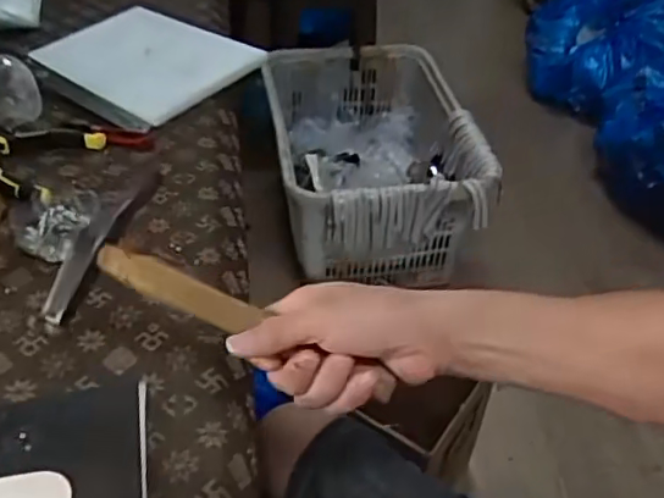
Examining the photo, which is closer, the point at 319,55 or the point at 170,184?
the point at 170,184

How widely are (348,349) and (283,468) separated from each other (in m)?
0.24

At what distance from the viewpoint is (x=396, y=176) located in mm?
1762

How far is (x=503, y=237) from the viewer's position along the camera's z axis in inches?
84.96

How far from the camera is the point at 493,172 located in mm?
1435

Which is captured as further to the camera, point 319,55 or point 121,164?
point 319,55

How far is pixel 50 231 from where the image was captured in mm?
622

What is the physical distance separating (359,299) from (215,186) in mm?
317

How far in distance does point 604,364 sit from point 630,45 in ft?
6.84

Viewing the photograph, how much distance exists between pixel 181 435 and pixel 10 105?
49.6 centimetres

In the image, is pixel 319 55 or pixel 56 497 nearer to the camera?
pixel 56 497

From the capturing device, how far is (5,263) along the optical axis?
0.61 m

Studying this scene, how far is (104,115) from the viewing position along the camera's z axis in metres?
0.80

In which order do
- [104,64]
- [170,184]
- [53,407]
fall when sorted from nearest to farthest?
[53,407]
[170,184]
[104,64]

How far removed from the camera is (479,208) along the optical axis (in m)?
1.45

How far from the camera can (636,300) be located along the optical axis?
44.3cm

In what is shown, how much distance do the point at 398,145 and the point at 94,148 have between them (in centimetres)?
117.2

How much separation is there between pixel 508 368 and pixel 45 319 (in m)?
0.31

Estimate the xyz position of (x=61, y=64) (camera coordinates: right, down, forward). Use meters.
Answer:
(-0.341, -0.233, 0.876)

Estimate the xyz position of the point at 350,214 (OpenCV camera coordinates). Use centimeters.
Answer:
(3.8, -7.0, 138.2)

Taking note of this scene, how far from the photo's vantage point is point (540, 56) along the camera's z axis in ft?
7.42

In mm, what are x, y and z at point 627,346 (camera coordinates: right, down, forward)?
(187, 61, 429)

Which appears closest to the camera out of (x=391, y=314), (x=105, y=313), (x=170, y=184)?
(x=391, y=314)
